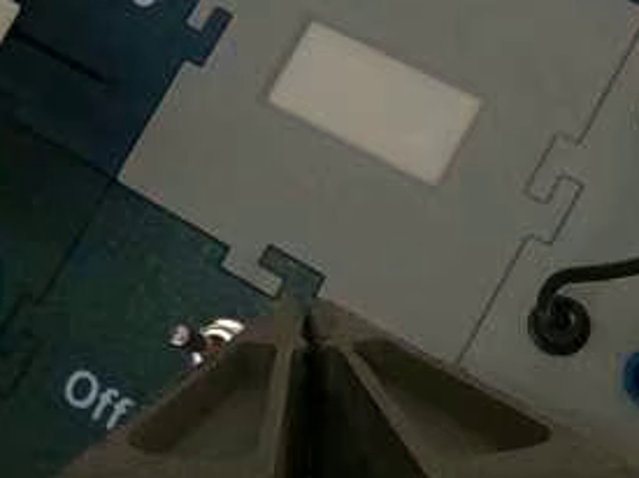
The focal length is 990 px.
(1) Find the real distance, not the image one, between point column 8, row 467 and point column 312, row 189. Tell me briefly.
Solution: 4.1 inches
(2) what is distance of point column 8, row 467 to the camera
Answer in a sentence.
Solution: It's roughly 9.8 inches from the lens.
(3) how far away is point column 49, row 247 from the camera in this shot
Answer in a sentence.
Solution: The depth is 10.1 inches.
(4) Q: distance between point column 119, row 100 and point column 319, row 212? Tell me briefly.
Solution: ~2.5 inches
